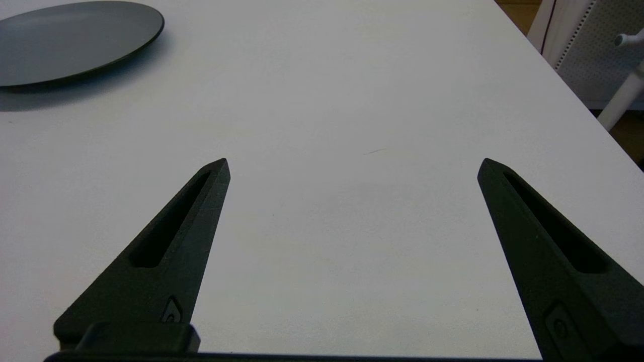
At which pixel can you see a plate, and how far away, in mm? (76, 40), 399 mm
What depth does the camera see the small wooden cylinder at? I can't answer that: there isn't a small wooden cylinder in the photo.
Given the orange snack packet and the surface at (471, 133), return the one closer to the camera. I can't find the orange snack packet in this picture.
Depth of the surface at (610, 245) from the viewer? The surface at (610, 245) lies at roughly 229 mm from the camera.
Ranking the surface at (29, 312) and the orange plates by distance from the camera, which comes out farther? I can't tell, because I don't see any orange plates.
Give me the depth of the surface at (531, 118). The distance between the camera and the surface at (531, 118) comes out to 321 mm.
